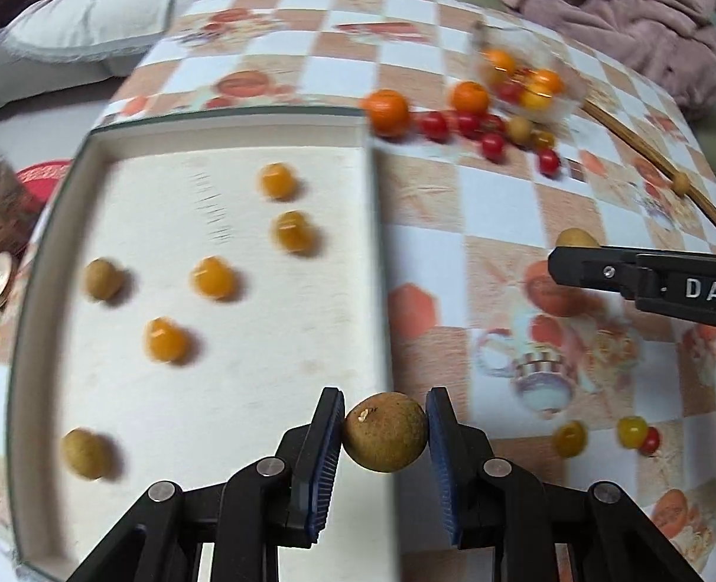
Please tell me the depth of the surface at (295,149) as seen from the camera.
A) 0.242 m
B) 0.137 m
A
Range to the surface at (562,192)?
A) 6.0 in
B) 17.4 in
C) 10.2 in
C
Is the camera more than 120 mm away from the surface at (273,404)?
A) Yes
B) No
A
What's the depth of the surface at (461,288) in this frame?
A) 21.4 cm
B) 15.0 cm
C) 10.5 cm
A
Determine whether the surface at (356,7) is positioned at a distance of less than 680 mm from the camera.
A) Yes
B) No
A
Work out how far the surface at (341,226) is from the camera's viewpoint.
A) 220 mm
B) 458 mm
A
